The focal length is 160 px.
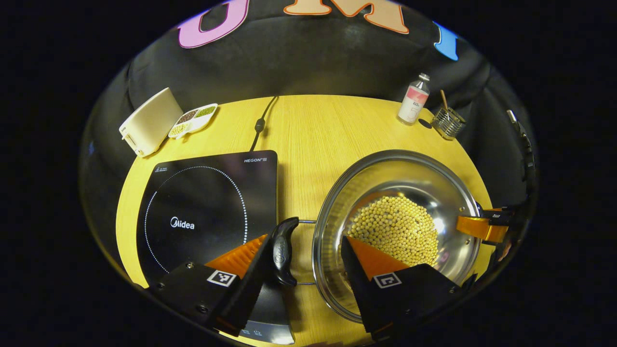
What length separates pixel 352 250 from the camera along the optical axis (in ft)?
0.374

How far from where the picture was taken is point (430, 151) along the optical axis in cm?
28.3

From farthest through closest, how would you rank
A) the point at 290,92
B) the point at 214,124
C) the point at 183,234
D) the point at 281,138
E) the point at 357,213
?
1. the point at 290,92
2. the point at 214,124
3. the point at 281,138
4. the point at 357,213
5. the point at 183,234

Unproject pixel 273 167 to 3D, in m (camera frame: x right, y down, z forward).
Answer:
(-0.043, -0.014, 0.190)

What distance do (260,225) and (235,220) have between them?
0.028 m

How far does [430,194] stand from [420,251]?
0.100 m

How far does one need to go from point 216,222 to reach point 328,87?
0.472 m

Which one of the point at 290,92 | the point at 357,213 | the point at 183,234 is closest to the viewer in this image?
the point at 183,234

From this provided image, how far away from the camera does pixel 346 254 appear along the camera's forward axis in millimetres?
118

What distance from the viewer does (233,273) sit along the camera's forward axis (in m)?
0.074

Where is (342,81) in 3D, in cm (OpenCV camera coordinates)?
(10.4, -32.8, 36.8)

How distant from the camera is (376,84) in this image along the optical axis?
1.218 feet

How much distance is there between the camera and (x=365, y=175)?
173 mm

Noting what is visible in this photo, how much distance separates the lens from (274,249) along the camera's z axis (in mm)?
119

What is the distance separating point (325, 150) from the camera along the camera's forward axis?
0.271 metres

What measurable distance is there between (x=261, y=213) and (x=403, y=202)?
194 millimetres

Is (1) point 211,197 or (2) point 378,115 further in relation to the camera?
(2) point 378,115

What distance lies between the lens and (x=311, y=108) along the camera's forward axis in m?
0.355

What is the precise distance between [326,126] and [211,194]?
0.262 meters

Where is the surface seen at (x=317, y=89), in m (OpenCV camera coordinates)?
(0.028, -0.301, 0.395)

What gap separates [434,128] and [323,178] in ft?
1.438

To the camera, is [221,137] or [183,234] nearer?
[183,234]

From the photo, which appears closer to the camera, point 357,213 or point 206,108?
point 357,213
